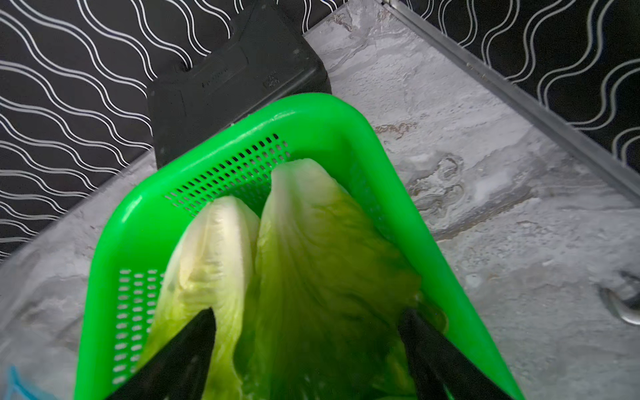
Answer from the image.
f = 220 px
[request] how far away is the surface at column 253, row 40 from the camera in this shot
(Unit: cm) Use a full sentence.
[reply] In camera coordinates, the surface at column 253, row 40 has a depth of 29.5cm.
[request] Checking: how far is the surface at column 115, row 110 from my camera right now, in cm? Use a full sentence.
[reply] The scene depth at the surface at column 115, row 110 is 37.9cm.
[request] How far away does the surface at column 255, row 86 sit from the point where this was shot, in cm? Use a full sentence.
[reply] The surface at column 255, row 86 lies at roughly 26.3cm from the camera.
